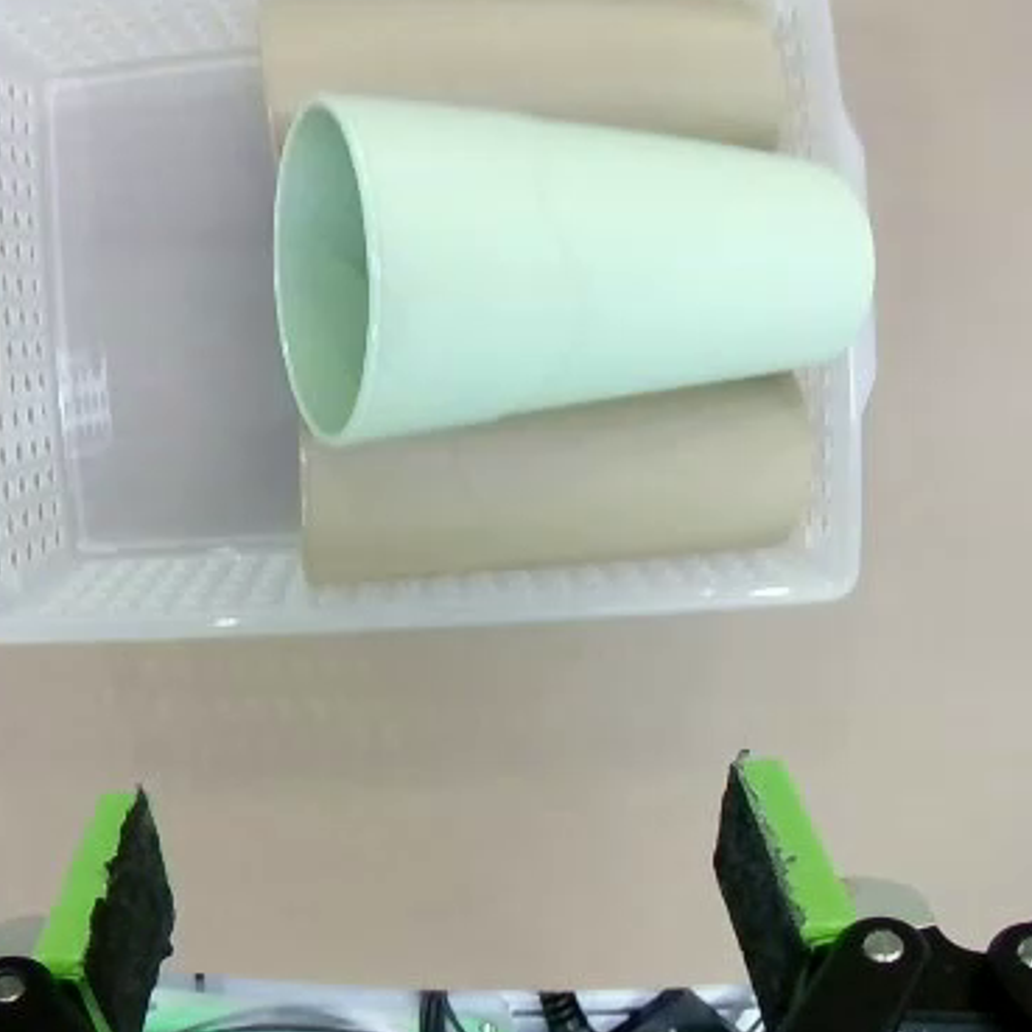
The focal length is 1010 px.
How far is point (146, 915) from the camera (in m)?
0.121
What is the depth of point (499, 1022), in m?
0.559
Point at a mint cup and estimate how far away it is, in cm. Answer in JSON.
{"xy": [479, 264], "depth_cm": 21.7}
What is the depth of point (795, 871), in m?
0.105
